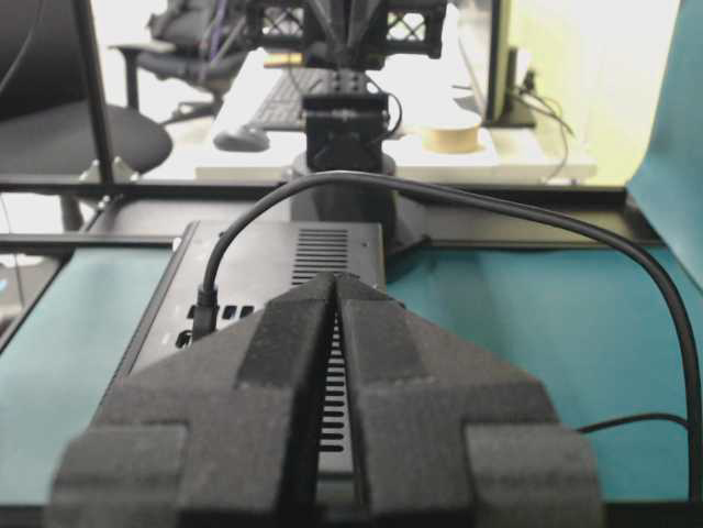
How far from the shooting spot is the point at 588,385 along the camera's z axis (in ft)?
1.499

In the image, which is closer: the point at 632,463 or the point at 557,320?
the point at 632,463

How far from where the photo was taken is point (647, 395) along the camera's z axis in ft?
1.478

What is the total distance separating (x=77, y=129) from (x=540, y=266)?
1260 mm

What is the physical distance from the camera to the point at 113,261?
597mm

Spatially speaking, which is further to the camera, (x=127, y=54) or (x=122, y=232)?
(x=127, y=54)

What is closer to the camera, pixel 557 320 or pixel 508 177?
pixel 557 320

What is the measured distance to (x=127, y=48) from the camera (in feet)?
7.188

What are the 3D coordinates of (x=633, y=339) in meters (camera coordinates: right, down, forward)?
(0.204, 0.046, 0.508)

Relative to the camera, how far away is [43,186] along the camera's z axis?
0.698m

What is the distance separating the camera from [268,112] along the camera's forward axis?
1.046 m

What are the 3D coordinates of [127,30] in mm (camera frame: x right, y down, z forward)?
(-709, -790, 2306)

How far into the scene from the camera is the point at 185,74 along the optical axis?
2.488 meters

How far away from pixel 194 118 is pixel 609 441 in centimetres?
253.1

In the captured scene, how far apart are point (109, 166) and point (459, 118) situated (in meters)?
0.447

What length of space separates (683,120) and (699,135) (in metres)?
0.031

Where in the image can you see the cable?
[615, 235]

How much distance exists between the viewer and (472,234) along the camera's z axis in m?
0.639
